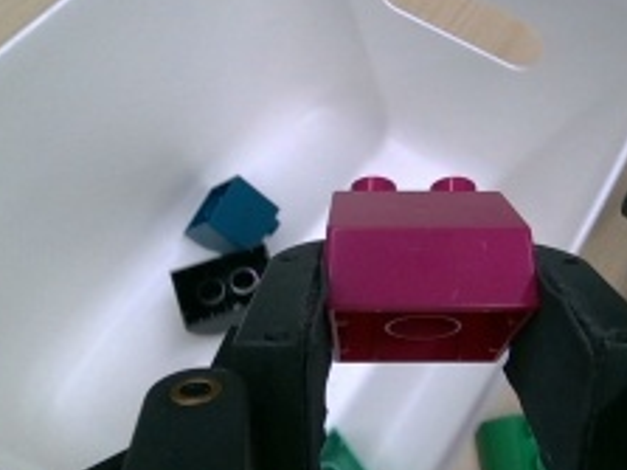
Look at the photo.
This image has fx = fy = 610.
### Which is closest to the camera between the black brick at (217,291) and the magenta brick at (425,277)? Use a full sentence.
For the black brick at (217,291) versus the magenta brick at (425,277), closer to the camera is the magenta brick.

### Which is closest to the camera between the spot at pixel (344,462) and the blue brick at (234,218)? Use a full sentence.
For the spot at pixel (344,462) versus the blue brick at (234,218), closer to the camera is the spot at pixel (344,462).

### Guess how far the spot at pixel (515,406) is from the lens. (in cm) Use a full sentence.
Looking through the camera, the spot at pixel (515,406) is about 28.6 centimetres away.

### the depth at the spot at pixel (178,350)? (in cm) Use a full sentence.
The camera sees the spot at pixel (178,350) at a depth of 30.3 centimetres.

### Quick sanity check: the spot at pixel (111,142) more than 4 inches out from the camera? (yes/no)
yes

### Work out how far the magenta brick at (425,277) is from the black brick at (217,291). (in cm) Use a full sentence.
The Euclidean distance from the magenta brick at (425,277) to the black brick at (217,291) measures 21.2 centimetres.

